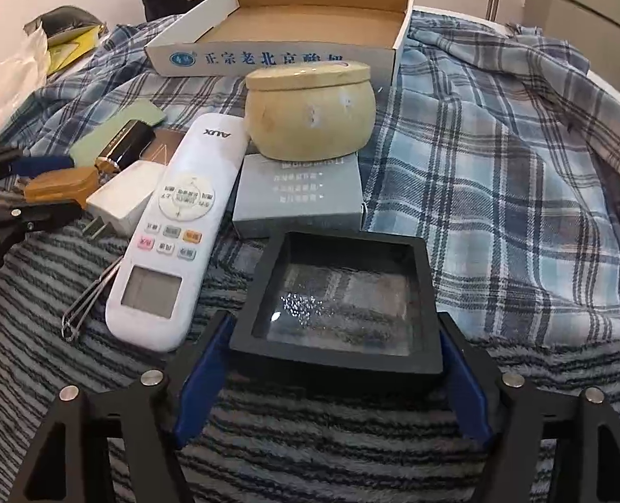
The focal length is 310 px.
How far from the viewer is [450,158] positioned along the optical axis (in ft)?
0.58

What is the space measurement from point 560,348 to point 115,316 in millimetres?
194

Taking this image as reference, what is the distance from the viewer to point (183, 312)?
12.1 centimetres

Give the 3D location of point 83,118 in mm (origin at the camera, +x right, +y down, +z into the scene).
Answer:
(-246, -136, 248)

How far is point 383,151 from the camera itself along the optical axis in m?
0.18

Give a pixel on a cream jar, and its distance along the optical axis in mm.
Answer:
(310, 112), 137 mm

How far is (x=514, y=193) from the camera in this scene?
159mm

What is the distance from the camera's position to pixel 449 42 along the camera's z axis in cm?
24.4

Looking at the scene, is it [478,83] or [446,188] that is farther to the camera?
[478,83]

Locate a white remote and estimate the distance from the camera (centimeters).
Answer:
(177, 224), 13.8 centimeters

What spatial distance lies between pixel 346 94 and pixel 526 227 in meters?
0.13

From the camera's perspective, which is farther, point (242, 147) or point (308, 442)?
point (242, 147)

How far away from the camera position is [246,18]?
1.000 ft

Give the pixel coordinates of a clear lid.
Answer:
(341,301)

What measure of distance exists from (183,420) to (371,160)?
167 millimetres

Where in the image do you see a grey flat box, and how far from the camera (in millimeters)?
[299, 194], 151 millimeters

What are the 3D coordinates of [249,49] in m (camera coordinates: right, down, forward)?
(-0.050, -0.158, 0.206)

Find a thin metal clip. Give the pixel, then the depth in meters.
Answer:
[85,301], 0.118 meters

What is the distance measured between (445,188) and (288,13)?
0.30 m

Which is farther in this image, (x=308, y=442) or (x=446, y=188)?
(x=446, y=188)

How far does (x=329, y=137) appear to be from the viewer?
0.15 metres

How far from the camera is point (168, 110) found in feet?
0.79
